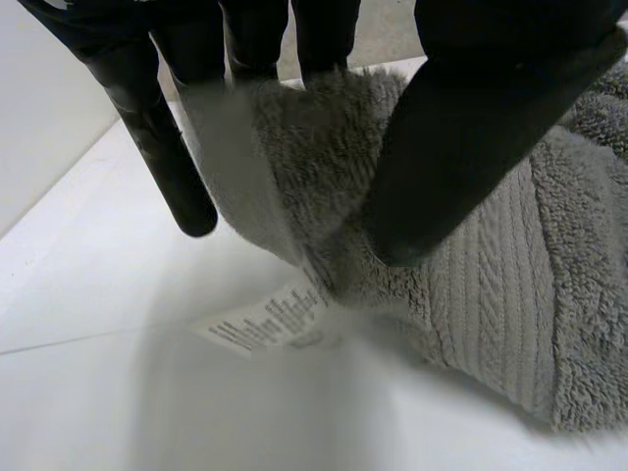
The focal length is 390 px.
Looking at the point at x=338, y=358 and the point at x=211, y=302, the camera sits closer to the point at x=338, y=358.
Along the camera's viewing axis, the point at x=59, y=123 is 61 centimetres out.
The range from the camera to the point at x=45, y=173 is 58 centimetres.
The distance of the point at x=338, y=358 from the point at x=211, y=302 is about 13 centimetres.
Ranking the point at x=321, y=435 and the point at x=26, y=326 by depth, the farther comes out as the point at x=26, y=326.
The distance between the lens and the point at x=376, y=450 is 22 centimetres.
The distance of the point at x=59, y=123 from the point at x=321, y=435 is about 63 centimetres.
